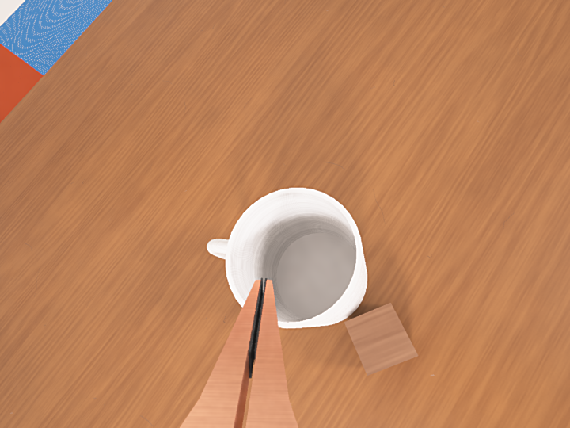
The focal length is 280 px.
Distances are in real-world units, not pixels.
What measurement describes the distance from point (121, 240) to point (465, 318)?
360 mm

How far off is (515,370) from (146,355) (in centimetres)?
31.0

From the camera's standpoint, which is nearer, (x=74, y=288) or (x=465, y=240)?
(x=465, y=240)

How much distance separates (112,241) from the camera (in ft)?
1.124

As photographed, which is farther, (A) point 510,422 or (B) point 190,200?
(B) point 190,200

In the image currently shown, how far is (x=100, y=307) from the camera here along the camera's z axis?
0.314m

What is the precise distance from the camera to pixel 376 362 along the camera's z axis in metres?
0.189

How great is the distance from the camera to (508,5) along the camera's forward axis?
0.294 meters

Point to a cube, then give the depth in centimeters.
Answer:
(380, 339), 19.3 centimeters

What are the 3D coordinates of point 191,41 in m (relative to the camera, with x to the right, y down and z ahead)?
(-0.145, -0.266, 0.435)

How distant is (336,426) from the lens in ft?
0.701

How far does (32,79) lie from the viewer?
5.730ft

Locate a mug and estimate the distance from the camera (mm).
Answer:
(298, 257), 263 mm

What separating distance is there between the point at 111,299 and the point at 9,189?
0.998 ft

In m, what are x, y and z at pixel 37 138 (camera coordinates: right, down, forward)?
(-0.412, -0.126, 0.468)

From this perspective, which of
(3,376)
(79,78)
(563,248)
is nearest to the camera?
(563,248)

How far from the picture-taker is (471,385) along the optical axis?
199 mm

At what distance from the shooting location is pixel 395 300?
9.09 inches

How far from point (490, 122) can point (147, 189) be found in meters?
0.378
